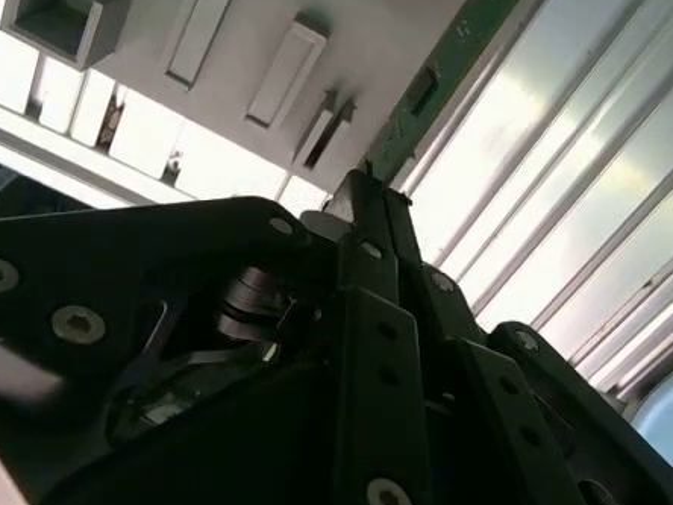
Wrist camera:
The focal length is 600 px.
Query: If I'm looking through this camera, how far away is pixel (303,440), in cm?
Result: It's about 7.7 cm away.
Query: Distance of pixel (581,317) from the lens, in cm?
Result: 37.2 cm, roughly.
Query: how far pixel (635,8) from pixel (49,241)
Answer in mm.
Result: They're about 285 mm apart.
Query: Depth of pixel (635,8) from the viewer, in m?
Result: Approximately 0.275 m.
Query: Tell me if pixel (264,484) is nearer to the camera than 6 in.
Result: yep
